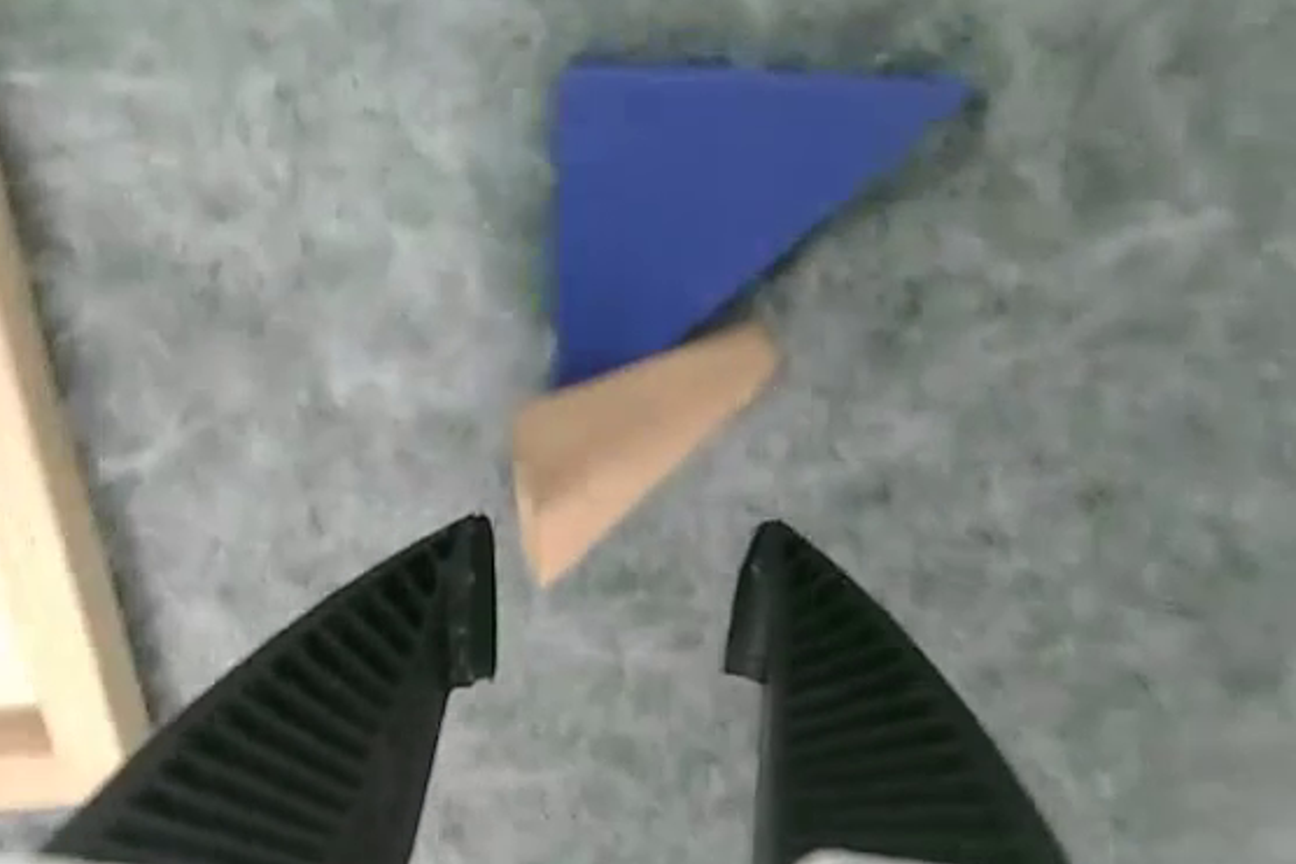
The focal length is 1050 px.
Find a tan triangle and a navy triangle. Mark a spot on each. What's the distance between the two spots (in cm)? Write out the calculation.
Tan triangle: pixel (635, 438), depth ≈ 13.3 cm
Navy triangle: pixel (705, 189), depth ≈ 12.8 cm
Offset in the image plane ≈ 3.2 cm
Depth offset = 13.3 − 12.8 = 0.5 cm
Total distance = √(offset in the image plane² + depth offset²) = √(3.2² + 0.5²) = 3.2 cm
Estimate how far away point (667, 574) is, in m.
0.153
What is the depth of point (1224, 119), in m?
0.130
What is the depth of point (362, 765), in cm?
8.9
